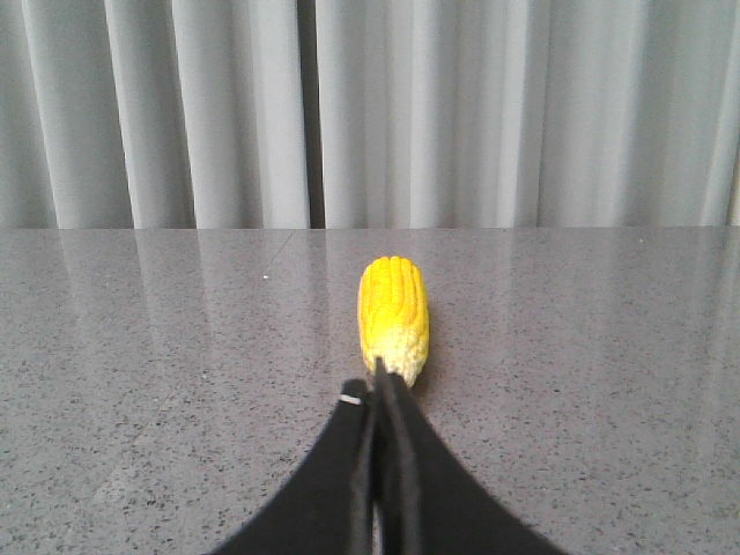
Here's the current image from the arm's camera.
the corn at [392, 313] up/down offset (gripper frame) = Down 83 mm.
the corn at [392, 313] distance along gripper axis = 224 mm.
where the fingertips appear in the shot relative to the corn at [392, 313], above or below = Below.
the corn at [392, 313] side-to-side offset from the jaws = Right 12 mm.
